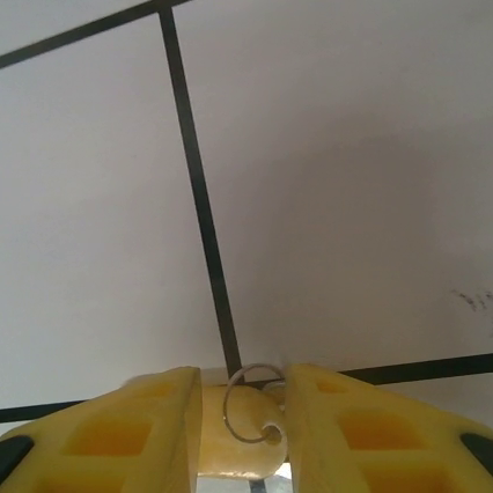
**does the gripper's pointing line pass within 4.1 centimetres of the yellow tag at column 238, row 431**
Yes

